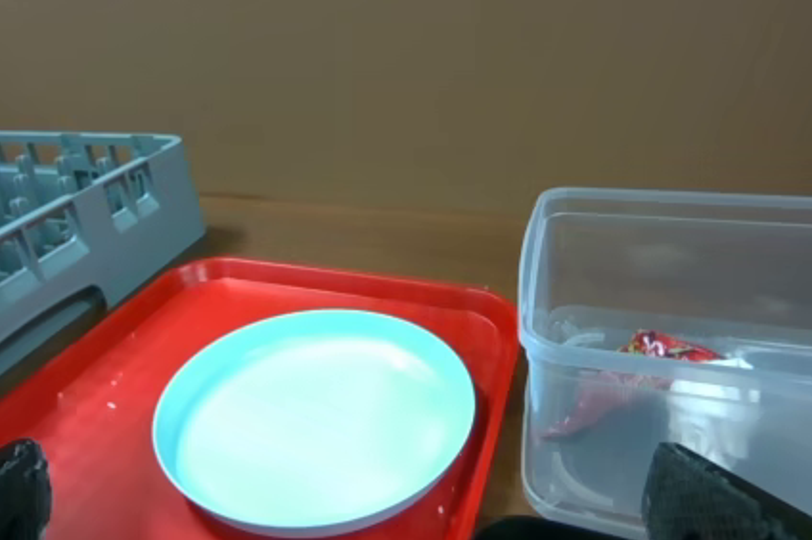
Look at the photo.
Input: remaining end effector advance to the plate near (316, 410)? Use m.
Output: 0.229m
Input: lateral delta fingertips to the plate near (316, 410)
Use m.
Output: Left 0.020m
